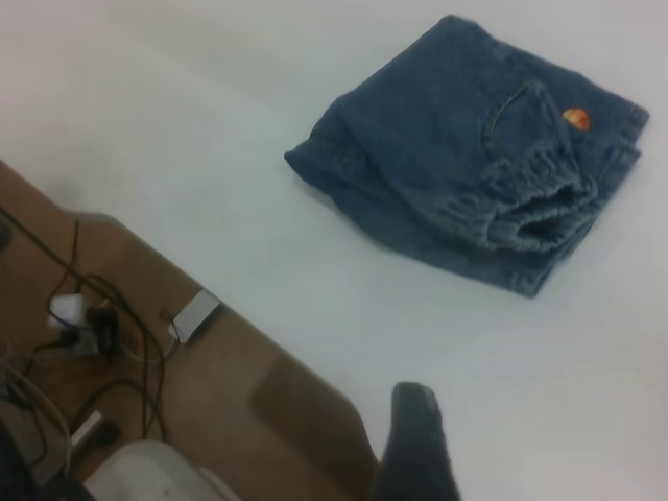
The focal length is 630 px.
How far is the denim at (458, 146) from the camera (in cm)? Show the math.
Real size ~ 25.6 cm
Endpoints: (353, 89), (594, 220)
Size in pixels = sqrt((594 - 353)**2 + (220 - 89)**2) = 274 px
Distance from the camera = focal length * real size / size in pixels = 630 * 25.6 / 274 = 58.9 cm
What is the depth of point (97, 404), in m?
1.524
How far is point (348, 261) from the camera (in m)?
0.576
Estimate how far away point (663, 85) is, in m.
0.626
